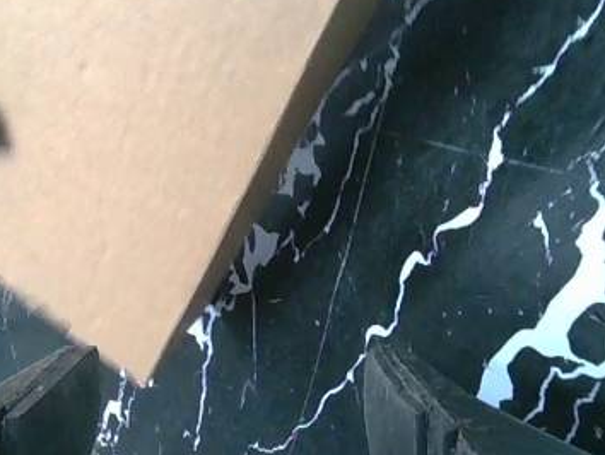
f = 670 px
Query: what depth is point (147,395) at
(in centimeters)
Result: About 28.7 cm from the camera.
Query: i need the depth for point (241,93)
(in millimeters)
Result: About 150 mm from the camera.
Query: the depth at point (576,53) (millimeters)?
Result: I'd estimate 149 mm.
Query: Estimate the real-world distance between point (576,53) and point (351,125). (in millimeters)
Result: It's about 68 mm.
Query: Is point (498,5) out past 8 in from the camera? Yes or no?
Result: No
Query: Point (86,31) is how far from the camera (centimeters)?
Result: Point (86,31) sits about 15.7 cm away.
